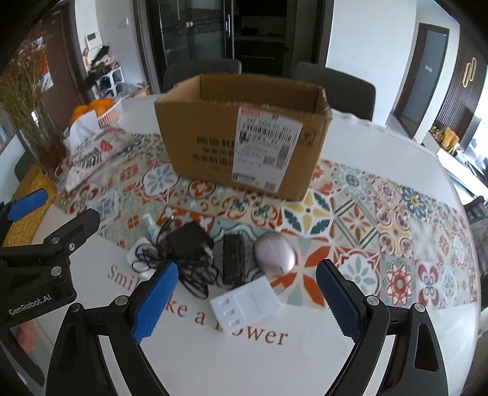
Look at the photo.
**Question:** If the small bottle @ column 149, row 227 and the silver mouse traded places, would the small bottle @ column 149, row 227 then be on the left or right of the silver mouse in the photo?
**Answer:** right

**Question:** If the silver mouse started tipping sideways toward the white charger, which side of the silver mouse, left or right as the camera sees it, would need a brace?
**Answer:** left

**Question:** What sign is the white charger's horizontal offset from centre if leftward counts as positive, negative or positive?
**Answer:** positive

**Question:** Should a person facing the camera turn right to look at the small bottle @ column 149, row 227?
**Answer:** yes

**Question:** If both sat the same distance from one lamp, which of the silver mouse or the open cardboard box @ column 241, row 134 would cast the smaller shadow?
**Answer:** the silver mouse

